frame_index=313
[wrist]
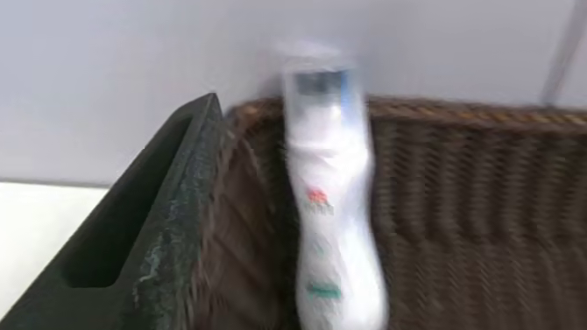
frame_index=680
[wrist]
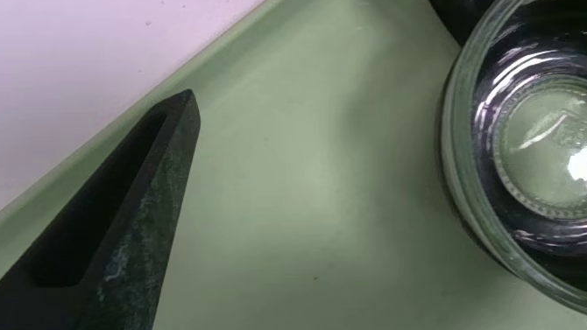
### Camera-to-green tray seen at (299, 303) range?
161 millimetres

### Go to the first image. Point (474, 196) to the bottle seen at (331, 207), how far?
113 millimetres

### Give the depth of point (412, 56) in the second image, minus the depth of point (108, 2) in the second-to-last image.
-135 millimetres

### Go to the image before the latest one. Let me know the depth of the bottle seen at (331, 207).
289 millimetres

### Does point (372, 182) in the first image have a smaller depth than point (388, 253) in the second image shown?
no

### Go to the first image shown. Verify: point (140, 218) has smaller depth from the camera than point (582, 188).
yes

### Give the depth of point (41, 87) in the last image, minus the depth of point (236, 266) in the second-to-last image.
-128 millimetres

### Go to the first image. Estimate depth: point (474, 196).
349 millimetres

